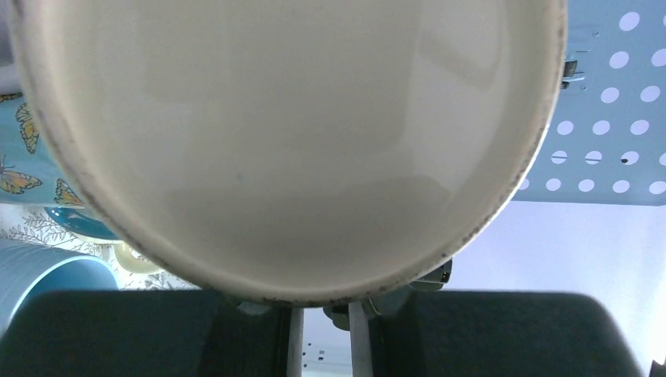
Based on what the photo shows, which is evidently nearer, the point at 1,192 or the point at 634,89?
the point at 1,192

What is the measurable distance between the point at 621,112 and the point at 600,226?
248mm

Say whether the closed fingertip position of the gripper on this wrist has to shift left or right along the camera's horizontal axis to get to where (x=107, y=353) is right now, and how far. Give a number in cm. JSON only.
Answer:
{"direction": "left", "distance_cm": 1.8}

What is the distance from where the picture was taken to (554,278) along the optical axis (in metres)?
0.64

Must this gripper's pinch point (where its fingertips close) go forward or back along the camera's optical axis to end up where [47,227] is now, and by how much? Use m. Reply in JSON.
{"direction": "forward", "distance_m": 0.155}

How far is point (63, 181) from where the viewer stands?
8.21 inches

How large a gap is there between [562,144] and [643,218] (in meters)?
0.25

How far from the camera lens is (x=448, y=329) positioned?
0.104 ft

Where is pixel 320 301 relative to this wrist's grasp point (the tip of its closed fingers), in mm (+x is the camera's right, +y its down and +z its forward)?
(-1, 3, -82)

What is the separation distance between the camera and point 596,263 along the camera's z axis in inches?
24.29

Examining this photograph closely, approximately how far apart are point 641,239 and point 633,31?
37.5 cm

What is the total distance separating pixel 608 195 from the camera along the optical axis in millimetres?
491

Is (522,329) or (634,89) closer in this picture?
(522,329)

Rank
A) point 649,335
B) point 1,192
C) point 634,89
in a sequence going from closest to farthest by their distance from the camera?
point 1,192
point 634,89
point 649,335

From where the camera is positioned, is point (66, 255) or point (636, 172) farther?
point (636, 172)

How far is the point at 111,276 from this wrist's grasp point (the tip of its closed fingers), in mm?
227

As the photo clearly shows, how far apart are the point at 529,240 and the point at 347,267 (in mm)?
678

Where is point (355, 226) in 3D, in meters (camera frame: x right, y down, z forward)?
(0.004, 0.007, 0.069)

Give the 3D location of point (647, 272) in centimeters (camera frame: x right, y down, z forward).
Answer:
(56.0, 14.3, 59.8)

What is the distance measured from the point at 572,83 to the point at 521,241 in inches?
12.31

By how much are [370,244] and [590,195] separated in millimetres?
567

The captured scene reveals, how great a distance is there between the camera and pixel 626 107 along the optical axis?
1.444ft

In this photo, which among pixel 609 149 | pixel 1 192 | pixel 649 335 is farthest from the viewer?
pixel 649 335

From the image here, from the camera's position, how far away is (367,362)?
5.8 cm

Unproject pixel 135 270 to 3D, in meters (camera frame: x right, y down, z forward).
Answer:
(-0.248, 0.098, 0.417)

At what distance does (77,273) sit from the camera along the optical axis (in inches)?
10.41

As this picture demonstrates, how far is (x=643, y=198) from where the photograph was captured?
480 millimetres
